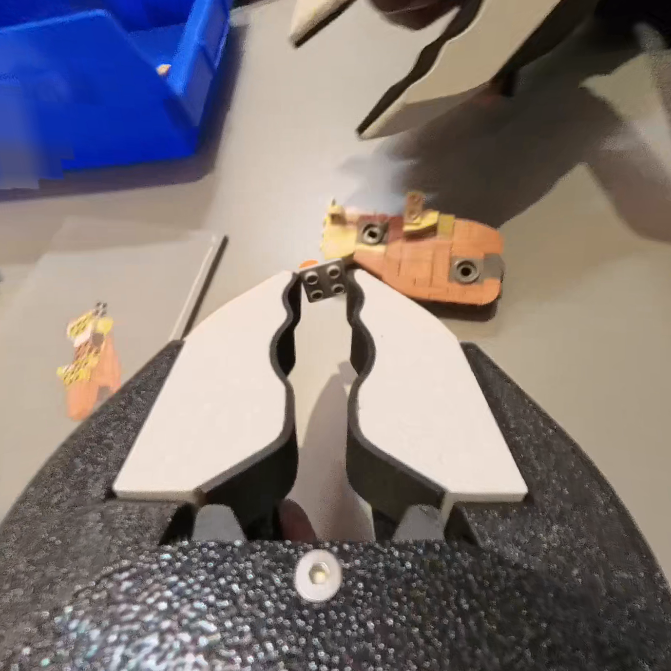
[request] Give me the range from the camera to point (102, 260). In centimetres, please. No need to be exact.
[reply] 25 cm
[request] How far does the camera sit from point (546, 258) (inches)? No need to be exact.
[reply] 8 in
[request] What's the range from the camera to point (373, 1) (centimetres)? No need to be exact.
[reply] 18 cm
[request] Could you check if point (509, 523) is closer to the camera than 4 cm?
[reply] no
